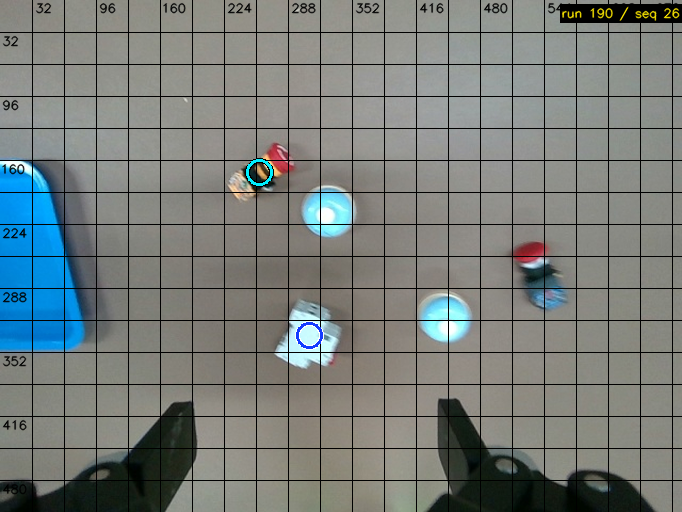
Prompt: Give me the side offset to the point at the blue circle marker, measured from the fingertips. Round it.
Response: 3 centimeters left

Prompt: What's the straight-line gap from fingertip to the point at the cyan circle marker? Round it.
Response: 37 centimeters

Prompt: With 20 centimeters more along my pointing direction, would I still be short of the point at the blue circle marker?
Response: Yes

